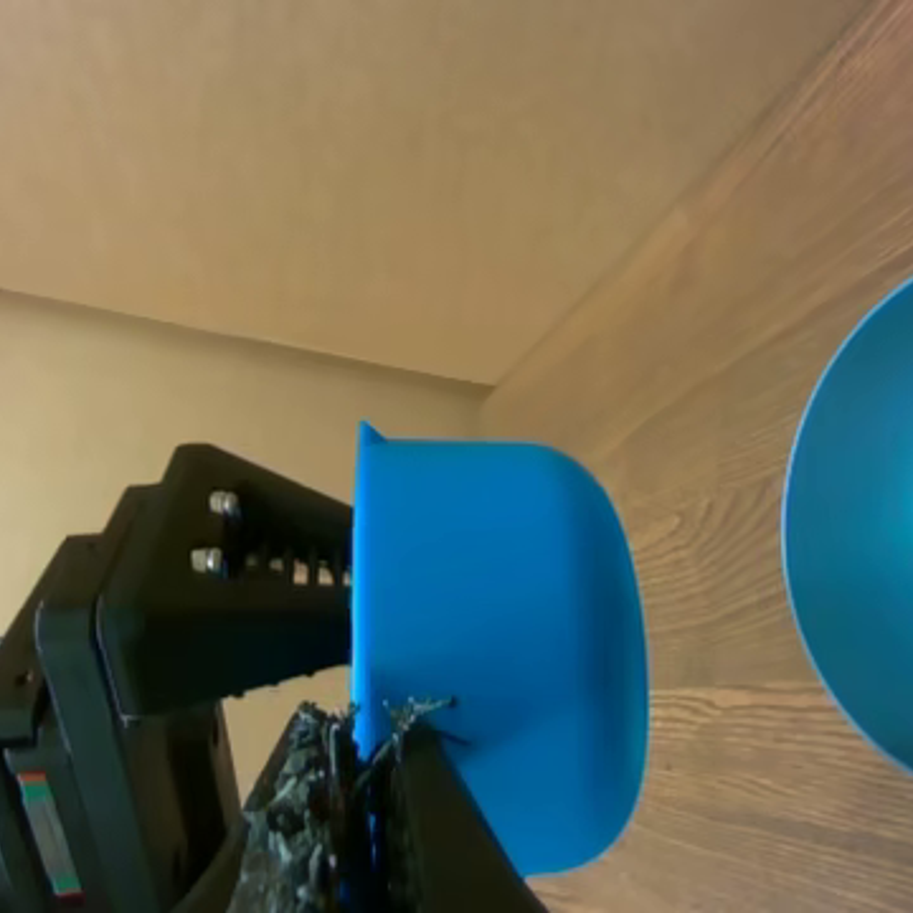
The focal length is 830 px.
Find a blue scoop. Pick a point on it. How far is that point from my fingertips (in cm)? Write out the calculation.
Where the fingertips would meet: pixel (381, 754), depth: about 9.5 cm
Blue scoop: pixel (495, 587), depth: about 10.4 cm
Forward = object depth - fingertip depth = 10.4 - 9.5 = 0.9 cm
Right of the fingertips: about 1.4 cm
Down from the fingertips: about -1.8 cm
Total distance = sqrt(forward^2 + right^2 + down^2) = sqrt(0.9^2 + 1.4^2 + (-1.8)^2) = 2.5 cm
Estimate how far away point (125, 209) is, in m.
0.702
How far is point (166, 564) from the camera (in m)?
0.137
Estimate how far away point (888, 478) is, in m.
0.321
